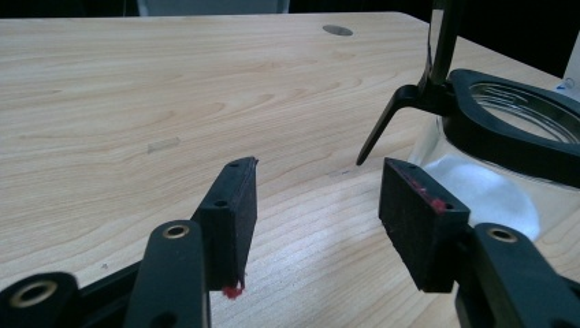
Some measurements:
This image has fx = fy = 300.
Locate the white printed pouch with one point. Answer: no white printed pouch in this image
